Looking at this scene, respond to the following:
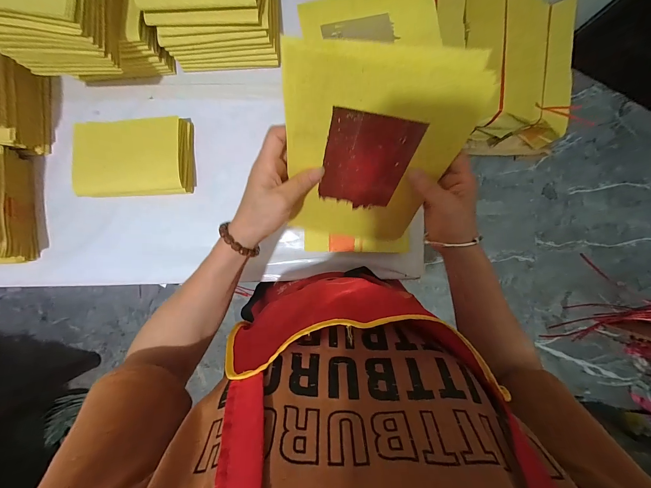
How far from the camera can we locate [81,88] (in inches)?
18.15

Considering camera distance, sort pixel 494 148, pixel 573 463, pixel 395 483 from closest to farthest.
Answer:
pixel 395 483, pixel 573 463, pixel 494 148

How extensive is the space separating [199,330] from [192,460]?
0.158 m

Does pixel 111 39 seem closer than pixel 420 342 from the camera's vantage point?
No

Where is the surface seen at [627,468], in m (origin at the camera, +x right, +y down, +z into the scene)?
(0.205, 0.153, 0.192)

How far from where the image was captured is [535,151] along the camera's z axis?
48.29 inches

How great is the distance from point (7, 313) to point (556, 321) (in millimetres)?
2734

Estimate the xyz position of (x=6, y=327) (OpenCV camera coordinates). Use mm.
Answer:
(-1581, 414, 1400)

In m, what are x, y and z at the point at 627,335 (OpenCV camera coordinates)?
(1.495, 0.454, 1.396)

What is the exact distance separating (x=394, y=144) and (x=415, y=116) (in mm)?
30

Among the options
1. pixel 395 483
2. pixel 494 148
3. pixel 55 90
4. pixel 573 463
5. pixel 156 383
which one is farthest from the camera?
pixel 494 148

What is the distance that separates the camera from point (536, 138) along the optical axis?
117.2 centimetres

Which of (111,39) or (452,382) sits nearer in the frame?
(452,382)

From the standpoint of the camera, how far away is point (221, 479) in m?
0.146

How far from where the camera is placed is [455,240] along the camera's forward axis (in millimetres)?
299

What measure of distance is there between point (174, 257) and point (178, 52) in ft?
1.086

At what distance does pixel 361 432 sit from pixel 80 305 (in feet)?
5.675

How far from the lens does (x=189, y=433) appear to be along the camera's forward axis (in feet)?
0.602

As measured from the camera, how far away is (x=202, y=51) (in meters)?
0.427

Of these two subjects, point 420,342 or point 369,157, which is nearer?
point 420,342

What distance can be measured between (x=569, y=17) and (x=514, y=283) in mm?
1080

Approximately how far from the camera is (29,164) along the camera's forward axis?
0.460 meters

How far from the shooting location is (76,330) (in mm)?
1429
